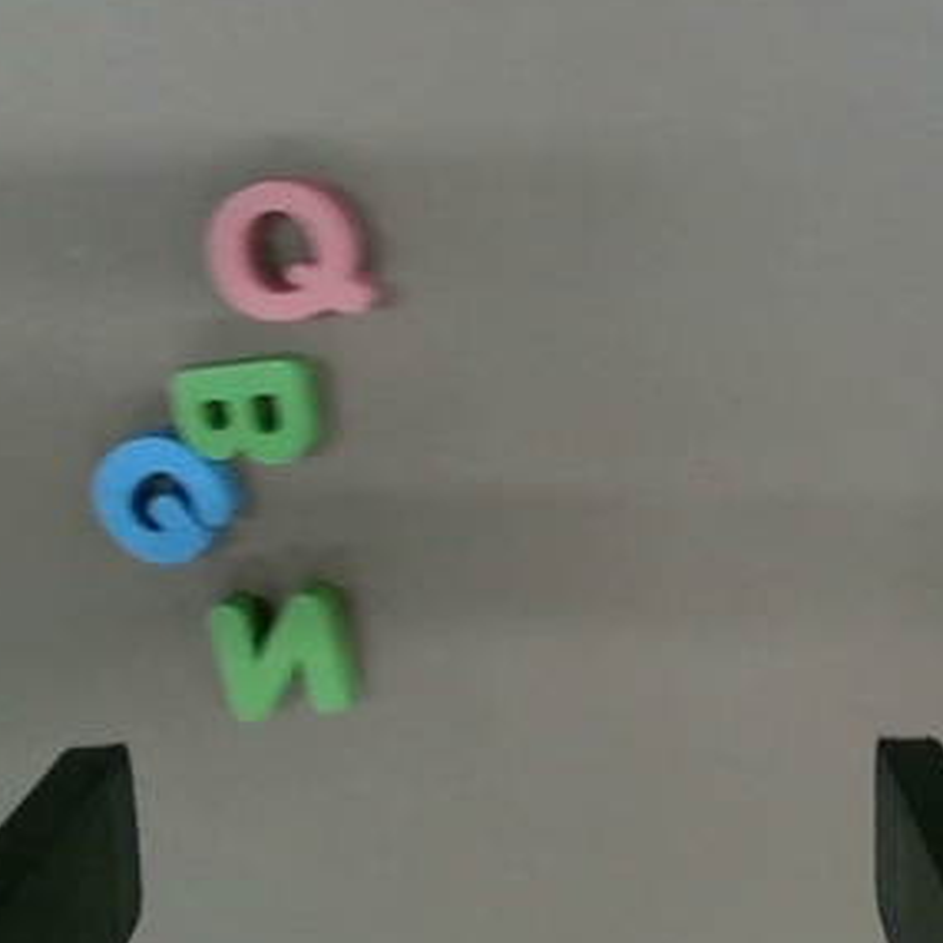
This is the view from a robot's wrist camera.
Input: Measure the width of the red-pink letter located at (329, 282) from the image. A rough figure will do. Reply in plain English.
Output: Width-wise, the red-pink letter located at (329, 282) comes in at 4 cm.
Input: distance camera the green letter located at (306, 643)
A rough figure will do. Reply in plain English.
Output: Along the camera's viewing axis, the green letter located at (306, 643) is 30 cm out.
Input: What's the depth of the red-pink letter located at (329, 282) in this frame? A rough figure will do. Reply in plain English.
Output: In camera coordinates, the red-pink letter located at (329, 282) has a depth of 28 cm.
